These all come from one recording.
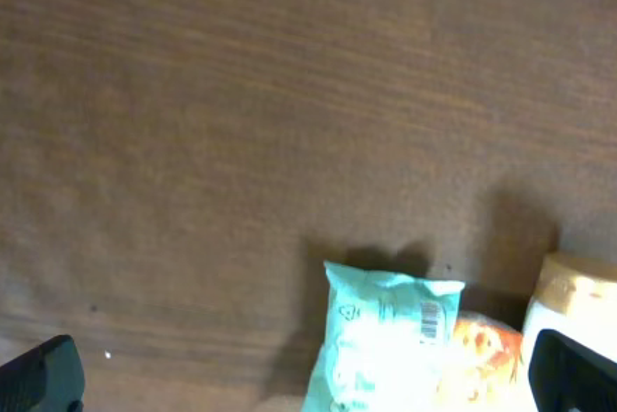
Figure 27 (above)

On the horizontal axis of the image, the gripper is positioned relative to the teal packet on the left.
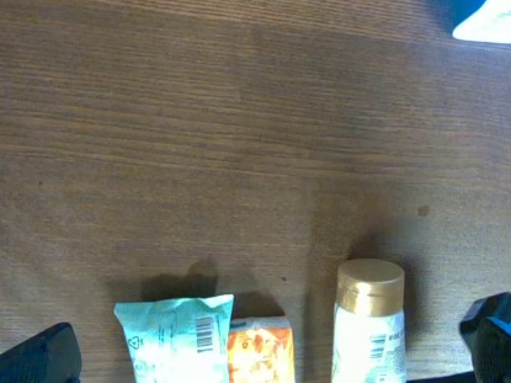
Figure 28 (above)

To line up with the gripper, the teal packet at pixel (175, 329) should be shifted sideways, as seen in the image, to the right.
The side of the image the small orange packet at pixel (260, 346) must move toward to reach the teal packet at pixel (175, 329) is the left.
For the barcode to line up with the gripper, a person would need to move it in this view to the right.
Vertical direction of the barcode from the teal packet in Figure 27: up
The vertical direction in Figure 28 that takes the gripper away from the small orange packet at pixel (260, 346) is up.
